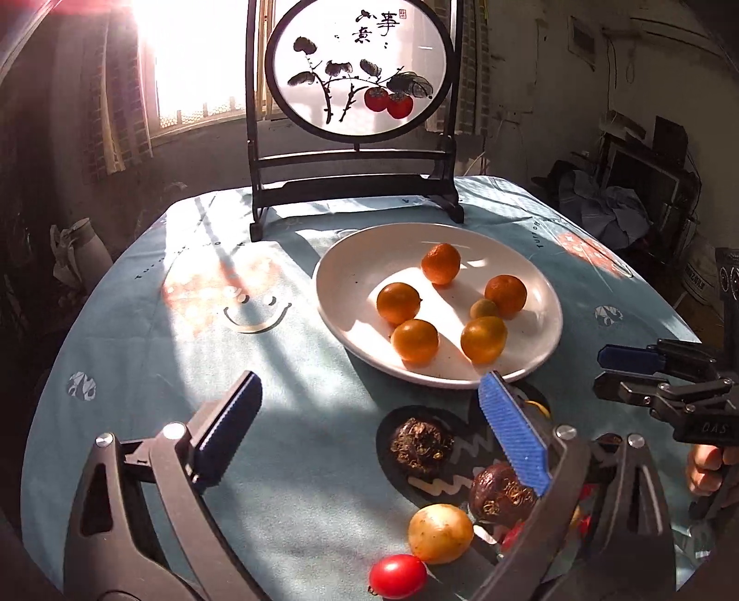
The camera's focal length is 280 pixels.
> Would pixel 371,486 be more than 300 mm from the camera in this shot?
no
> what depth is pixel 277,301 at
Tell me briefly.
About 290 mm from the camera.
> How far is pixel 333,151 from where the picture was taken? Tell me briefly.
427 mm from the camera.
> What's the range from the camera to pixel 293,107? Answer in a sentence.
It's 384 mm away.
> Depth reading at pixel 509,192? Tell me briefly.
Roughly 604 mm.
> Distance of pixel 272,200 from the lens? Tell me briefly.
446 mm, roughly.
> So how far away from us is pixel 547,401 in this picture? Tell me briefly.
Approximately 199 mm.
